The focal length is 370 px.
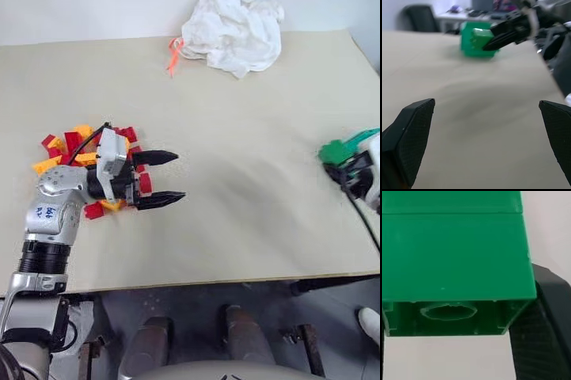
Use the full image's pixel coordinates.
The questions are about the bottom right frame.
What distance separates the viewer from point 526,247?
3.05 inches

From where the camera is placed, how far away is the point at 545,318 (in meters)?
0.07

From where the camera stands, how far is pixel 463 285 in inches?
2.87

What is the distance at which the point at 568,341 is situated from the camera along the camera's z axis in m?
0.07

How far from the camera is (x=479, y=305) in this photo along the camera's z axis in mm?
88

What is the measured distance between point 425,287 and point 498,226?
2.1cm

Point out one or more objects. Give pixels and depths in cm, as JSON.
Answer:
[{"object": "green block", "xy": [448, 238], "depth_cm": 7.6}]

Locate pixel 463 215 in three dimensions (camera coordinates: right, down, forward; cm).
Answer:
(-0.3, -1.5, 7.8)

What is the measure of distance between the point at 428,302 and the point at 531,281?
0.83 inches

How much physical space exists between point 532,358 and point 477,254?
24mm

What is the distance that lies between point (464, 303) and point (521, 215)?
0.02 meters

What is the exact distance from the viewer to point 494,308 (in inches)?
3.53

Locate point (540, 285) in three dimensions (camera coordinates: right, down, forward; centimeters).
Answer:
(1.3, 0.0, 7.9)

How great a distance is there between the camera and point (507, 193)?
0.08 meters

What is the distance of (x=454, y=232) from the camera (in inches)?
3.01
